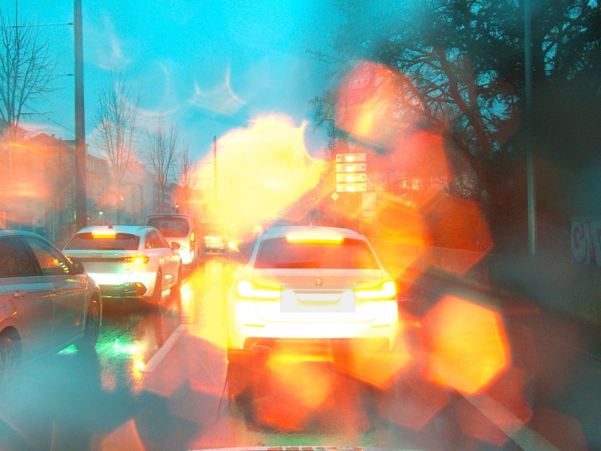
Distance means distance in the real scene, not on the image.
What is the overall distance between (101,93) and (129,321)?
16039mm

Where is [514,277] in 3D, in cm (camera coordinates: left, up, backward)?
(-411, -95, -1179)

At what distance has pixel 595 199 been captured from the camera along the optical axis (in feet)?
43.6

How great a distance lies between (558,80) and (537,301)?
5208mm

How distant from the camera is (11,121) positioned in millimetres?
13746

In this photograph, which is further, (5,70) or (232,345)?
(5,70)

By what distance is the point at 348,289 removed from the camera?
19.4ft

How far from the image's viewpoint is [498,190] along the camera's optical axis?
15594 millimetres

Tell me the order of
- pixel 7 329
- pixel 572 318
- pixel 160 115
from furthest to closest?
pixel 160 115
pixel 572 318
pixel 7 329

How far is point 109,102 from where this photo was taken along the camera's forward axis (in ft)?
78.2

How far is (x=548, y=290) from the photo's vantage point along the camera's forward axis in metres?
10.4

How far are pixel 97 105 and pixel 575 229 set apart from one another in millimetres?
18396

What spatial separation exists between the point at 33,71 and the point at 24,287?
35.7 ft

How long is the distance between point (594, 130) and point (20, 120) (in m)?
11.9

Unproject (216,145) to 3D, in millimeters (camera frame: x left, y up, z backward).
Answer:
(8507, 7678, -60984)

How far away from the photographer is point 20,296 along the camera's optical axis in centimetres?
505

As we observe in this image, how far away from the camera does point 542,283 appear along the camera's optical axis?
10600 millimetres

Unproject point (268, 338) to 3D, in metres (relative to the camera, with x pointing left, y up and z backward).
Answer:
(0.31, -1.03, -5.82)

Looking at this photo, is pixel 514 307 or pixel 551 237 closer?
pixel 514 307

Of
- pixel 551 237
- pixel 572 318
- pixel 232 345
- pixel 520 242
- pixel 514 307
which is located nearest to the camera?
pixel 232 345

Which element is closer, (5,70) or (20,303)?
(20,303)

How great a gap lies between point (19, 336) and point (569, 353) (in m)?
6.33

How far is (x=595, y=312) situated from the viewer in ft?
29.3
